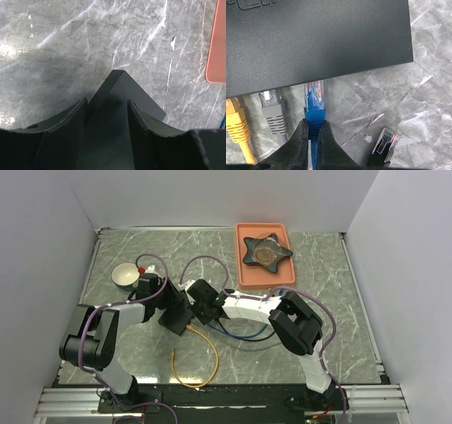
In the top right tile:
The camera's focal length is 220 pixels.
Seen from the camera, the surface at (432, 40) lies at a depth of 6 inches.
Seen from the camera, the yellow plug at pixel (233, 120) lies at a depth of 5 inches.
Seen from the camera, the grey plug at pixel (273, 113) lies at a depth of 5 inches.
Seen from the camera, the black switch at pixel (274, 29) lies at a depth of 4 inches.
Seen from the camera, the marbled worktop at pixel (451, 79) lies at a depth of 6 inches.
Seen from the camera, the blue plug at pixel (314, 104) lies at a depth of 5 inches.
